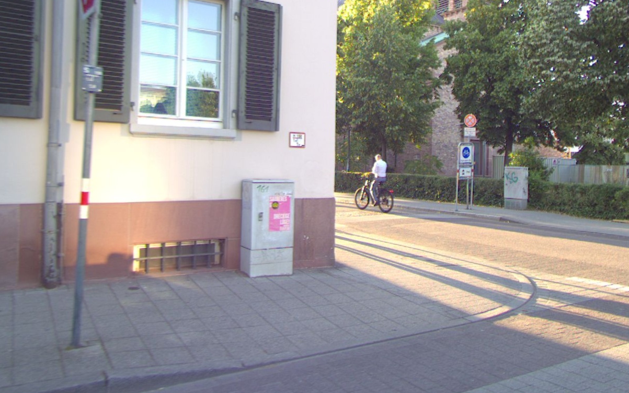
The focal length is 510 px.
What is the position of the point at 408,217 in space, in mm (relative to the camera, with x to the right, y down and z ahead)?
(2552, 529, 14002)

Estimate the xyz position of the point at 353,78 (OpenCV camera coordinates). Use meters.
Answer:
(1.86, -5.44, 24.25)

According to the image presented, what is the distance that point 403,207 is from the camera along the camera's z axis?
17.4 meters

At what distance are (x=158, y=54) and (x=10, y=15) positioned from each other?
5.95ft

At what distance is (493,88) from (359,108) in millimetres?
16619

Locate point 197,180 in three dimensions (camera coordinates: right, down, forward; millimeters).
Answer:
(-1447, -196, 6357)

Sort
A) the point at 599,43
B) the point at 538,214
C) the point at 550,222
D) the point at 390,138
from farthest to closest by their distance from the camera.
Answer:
the point at 390,138 → the point at 599,43 → the point at 538,214 → the point at 550,222

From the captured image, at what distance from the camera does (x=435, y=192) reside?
70.2ft

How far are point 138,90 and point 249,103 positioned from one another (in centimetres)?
142

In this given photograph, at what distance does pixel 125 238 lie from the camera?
593 cm

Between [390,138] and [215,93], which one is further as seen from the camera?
[390,138]

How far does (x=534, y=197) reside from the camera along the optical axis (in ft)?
57.6

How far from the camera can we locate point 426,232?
1138 centimetres

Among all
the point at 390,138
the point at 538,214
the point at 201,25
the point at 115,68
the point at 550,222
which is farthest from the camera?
the point at 390,138

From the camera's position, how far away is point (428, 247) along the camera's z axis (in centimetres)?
922

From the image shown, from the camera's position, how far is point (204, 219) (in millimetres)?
6382

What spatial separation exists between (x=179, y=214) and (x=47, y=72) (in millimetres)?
2065

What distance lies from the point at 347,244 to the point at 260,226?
2.83 meters

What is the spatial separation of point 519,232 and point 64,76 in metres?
9.38

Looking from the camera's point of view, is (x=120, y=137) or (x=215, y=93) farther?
(x=215, y=93)

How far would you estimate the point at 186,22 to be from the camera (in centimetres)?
633

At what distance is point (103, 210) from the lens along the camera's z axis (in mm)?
5771

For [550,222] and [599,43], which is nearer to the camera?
[550,222]
